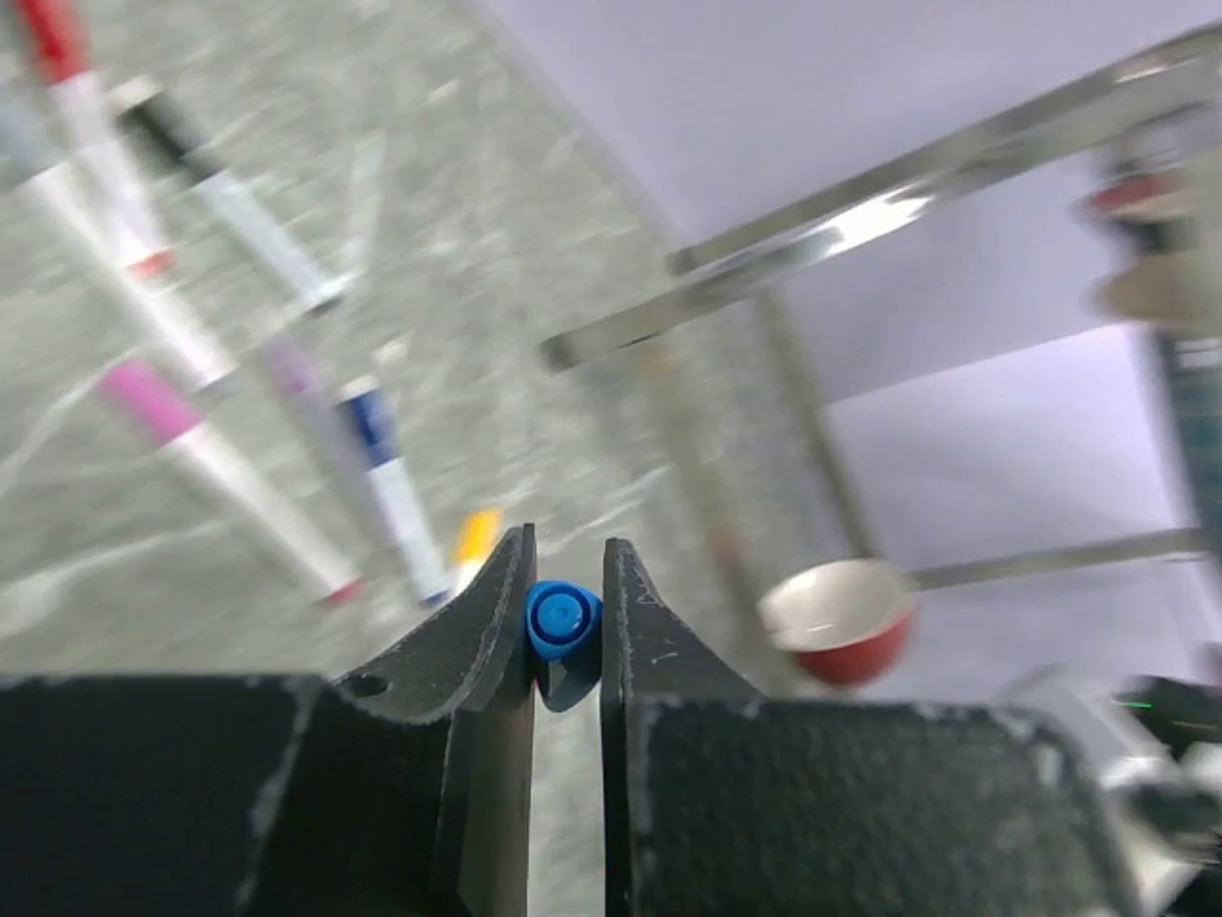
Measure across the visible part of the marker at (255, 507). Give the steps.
Real size ≈ 12.6 cm
Endpoints: (114, 369), (349, 599)
Size in the image = sqrt((349 - 114)^2 + (599 - 369)^2) = 329 px
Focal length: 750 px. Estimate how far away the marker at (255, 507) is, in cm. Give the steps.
Distance = focal length * real size / size in the image = 750 * 12.6 / 329 = 28.7 cm
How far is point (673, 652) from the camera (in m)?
0.09
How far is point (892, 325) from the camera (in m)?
0.85
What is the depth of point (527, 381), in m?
0.47
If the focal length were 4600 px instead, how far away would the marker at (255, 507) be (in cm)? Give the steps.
Distance = focal length * real size / size in the image = 4600 * 12.6 / 329 = 176.2 cm
